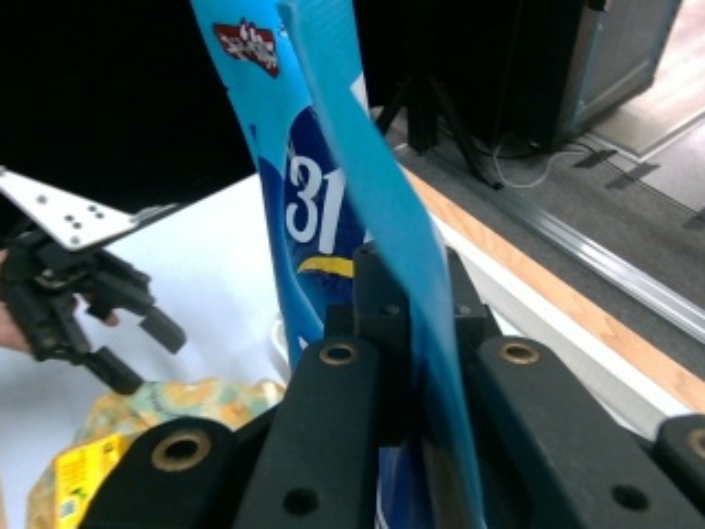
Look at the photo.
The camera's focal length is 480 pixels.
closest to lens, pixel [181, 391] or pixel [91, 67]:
Pixel [181, 391]
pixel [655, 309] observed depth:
1.22 m
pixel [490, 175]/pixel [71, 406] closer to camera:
Pixel [71, 406]
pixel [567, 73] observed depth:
1.37 m
